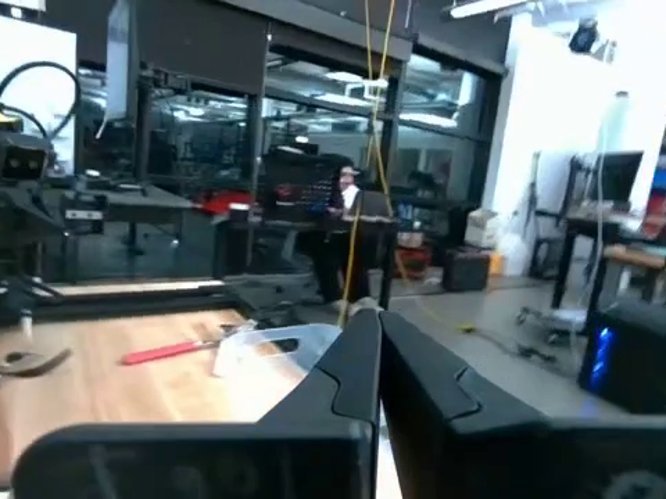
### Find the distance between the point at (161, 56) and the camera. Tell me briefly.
About 3.35 meters from the camera.

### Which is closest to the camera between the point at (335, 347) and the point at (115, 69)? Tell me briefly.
It looks like the point at (335, 347) is nearer.

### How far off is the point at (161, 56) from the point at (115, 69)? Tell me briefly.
The distance is about 2.49 meters.

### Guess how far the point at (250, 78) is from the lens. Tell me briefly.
Somewhere near 3.70 meters.

